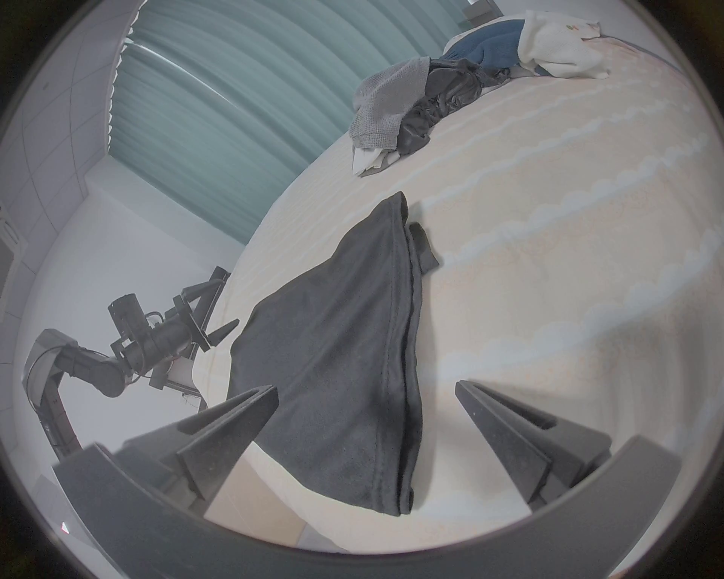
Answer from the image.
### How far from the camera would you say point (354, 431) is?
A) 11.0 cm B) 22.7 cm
A

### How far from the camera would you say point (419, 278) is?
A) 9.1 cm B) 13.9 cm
B

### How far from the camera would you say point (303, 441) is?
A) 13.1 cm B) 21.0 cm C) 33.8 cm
A

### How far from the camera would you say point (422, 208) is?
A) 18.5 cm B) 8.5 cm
A

